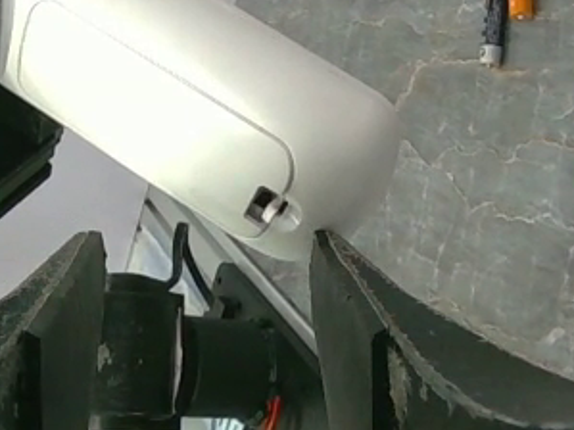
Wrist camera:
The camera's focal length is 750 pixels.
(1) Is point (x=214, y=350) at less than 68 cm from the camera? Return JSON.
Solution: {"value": true}
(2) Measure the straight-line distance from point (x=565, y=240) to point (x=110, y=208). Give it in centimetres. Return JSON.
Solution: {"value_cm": 51.6}
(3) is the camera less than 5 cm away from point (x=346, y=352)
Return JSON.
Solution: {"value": false}
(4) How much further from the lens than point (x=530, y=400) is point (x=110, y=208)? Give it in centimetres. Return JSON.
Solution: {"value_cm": 67.4}
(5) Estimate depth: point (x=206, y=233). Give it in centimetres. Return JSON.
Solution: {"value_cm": 62.2}
